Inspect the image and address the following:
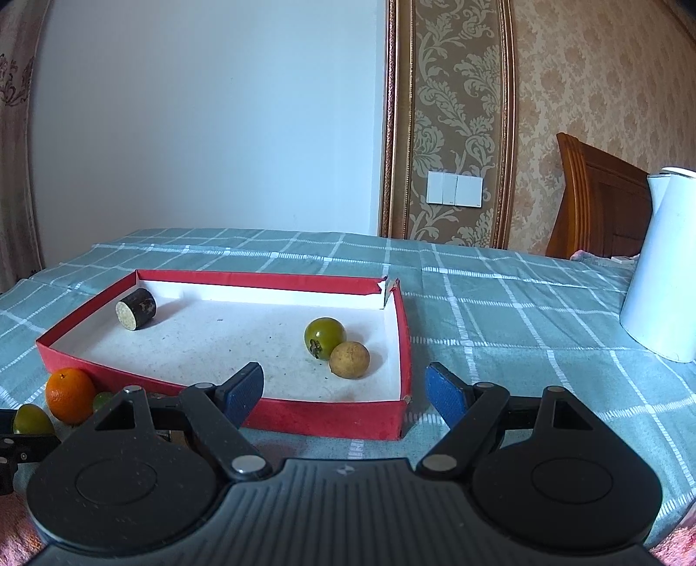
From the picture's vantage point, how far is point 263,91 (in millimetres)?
767

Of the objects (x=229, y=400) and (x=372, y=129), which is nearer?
(x=229, y=400)

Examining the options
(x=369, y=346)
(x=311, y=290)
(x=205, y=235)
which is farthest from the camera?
(x=205, y=235)

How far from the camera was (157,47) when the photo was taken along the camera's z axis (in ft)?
2.16

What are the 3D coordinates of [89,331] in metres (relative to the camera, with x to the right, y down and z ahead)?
(-0.268, 0.043, 0.263)

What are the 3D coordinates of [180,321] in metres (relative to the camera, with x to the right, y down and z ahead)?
(-0.171, 0.033, 0.306)

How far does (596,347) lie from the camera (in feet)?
0.93

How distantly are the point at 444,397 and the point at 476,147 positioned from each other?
0.89 metres

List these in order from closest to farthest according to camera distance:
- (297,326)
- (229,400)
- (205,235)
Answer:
(229,400) < (297,326) < (205,235)

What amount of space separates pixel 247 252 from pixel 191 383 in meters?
0.34

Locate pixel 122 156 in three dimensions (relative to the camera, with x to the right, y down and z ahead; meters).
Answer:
(-0.692, -0.415, 0.777)

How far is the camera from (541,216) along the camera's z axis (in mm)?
962

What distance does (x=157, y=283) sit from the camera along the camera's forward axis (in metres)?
0.35

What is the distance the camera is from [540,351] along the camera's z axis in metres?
0.28

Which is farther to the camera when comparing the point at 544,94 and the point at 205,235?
the point at 544,94

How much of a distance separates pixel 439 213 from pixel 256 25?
2.538ft

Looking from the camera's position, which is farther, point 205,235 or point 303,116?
point 303,116

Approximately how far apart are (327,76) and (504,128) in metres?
0.53

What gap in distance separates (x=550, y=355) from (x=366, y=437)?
8.29 inches

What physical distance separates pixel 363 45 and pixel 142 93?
68.0cm

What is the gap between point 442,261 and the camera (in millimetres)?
525

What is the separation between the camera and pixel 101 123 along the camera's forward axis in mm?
719

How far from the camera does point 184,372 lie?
9.24 inches
